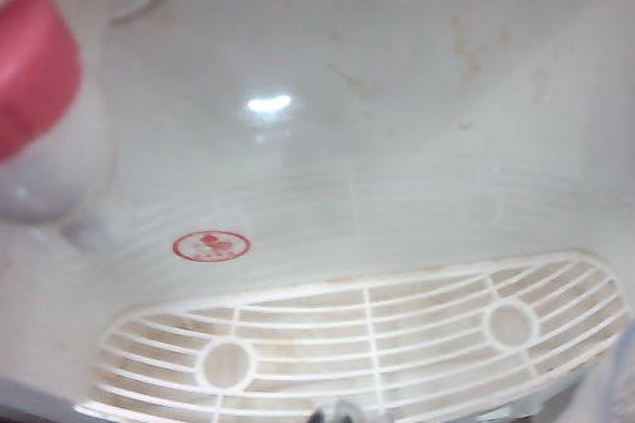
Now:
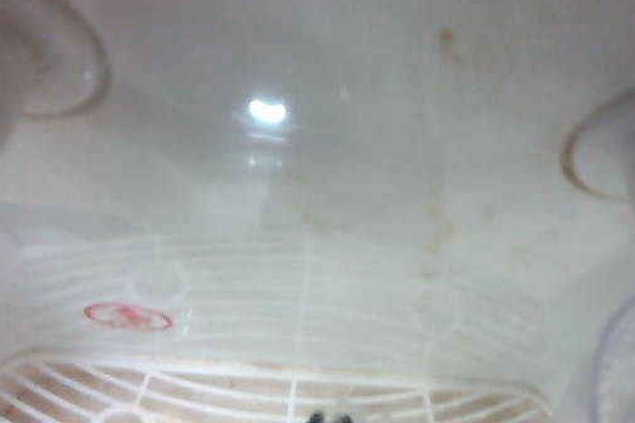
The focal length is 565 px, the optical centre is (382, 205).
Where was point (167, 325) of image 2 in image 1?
[246, 248]
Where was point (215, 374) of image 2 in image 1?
[294, 297]
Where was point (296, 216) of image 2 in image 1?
[340, 82]
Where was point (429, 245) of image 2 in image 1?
[460, 88]
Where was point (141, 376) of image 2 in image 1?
[231, 311]
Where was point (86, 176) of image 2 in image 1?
[161, 78]
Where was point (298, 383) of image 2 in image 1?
[370, 290]
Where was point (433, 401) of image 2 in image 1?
[495, 281]
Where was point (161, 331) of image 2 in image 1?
[241, 261]
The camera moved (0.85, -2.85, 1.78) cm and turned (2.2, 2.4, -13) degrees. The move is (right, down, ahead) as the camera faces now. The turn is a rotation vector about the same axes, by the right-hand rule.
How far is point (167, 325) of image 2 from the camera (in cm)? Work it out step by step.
In image 1: (246, 248)
Lens distortion: small
Without the rotation = (246, 248) rotated by (-2.2, -2.4, 13) degrees = (212, 235)
Disparity in y = 235 - 325 = -90 px
Pixels from centre = 235 - 205 = 30 px
Depth = (focal length · move down - pixels from centre · move ahead) / disparity = (565 · (-2.85) - 30 · 1.78) / (-90) = (-1610.25 - 53.4) / (-90) = -1663.65 / (-90) = 18.5 cm
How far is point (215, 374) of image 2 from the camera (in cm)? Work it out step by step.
In image 1: (294, 297)
Lens distortion: small
Without the rotation = (294, 297) rotated by (-2.2, -2.4, 13) degrees = (248, 295)
Disparity in y = 295 - 374 = -79 px
Pixels from centre = 295 - 205 = 90 px
Depth = (focal length · move down - pixels from centre · move ahead) / disparity = (565 · (-2.85) - 90 · 1.78) / (-79) = (-1610.25 - 160.2) / (-79) = -1770.45 / (-79) = 22.4 cm
